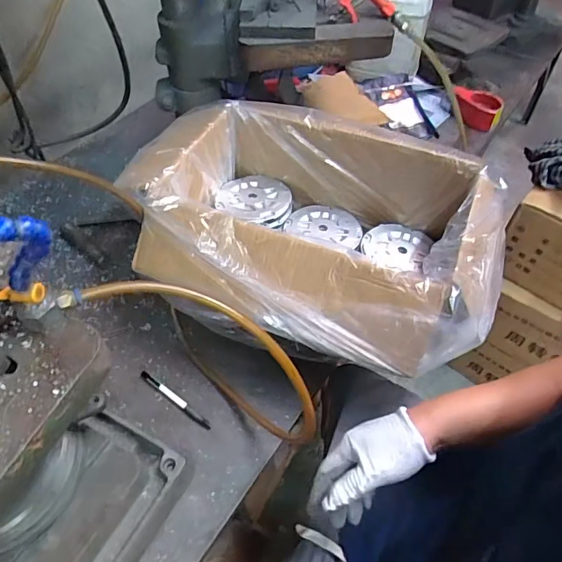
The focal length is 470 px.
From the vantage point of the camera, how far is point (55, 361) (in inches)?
15.95

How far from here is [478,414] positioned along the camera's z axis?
467 mm

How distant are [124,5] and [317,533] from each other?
1.166m

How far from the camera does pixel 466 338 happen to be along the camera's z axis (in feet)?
1.865

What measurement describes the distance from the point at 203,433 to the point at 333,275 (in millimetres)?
298

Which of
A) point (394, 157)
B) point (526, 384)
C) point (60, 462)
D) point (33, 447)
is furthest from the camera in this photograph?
point (394, 157)

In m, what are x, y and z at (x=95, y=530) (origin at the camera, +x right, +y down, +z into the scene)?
(-0.214, 0.287, 0.555)

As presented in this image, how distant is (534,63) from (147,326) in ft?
5.027

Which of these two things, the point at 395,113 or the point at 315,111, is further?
the point at 395,113

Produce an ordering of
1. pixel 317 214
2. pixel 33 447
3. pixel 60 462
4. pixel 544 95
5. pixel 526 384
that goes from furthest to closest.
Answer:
pixel 544 95, pixel 317 214, pixel 60 462, pixel 526 384, pixel 33 447

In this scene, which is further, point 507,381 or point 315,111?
point 315,111

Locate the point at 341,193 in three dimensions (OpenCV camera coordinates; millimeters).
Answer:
(108, -156, 840)

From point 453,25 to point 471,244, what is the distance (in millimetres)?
1128

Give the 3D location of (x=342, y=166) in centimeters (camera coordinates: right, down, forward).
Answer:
(10.3, -19.4, 79.1)

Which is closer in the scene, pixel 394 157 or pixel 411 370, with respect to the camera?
pixel 411 370

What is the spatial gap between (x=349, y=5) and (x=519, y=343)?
34.59 inches

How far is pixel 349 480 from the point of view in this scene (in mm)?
461

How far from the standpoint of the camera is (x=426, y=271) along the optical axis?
61.7cm

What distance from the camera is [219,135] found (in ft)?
2.600

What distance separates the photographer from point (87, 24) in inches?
40.04

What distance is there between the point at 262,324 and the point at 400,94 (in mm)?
726

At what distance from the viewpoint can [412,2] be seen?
100.3cm

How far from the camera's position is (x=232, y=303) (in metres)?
0.636
